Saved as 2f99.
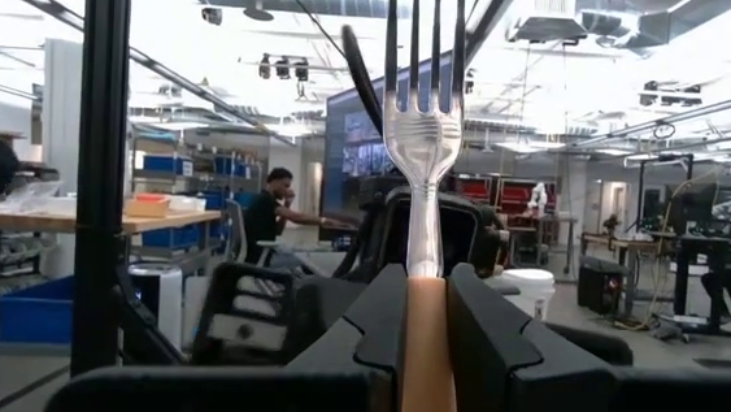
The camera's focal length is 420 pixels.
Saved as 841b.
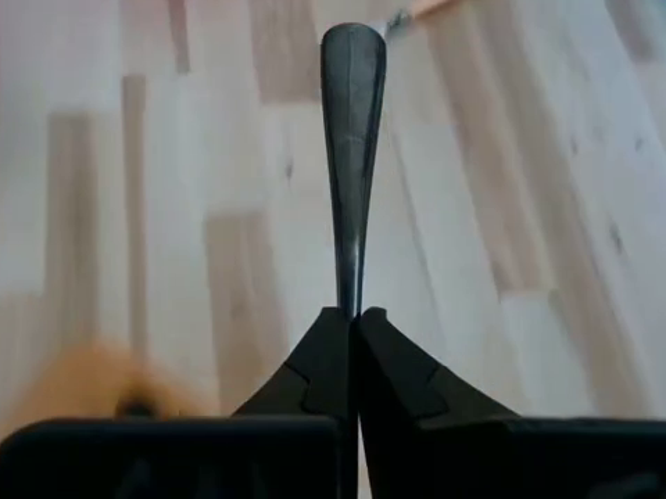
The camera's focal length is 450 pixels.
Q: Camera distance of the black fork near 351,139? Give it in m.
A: 0.11 meters
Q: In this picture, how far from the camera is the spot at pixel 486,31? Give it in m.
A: 0.36 meters
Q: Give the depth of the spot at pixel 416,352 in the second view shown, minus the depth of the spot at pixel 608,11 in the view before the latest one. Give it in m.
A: -3.45 meters
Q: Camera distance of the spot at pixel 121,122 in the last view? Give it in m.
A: 0.27 meters
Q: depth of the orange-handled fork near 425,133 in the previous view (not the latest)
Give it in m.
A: 0.11 meters
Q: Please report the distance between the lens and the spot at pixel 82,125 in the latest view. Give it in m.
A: 0.27 meters
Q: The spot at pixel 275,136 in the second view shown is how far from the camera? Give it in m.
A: 0.29 meters
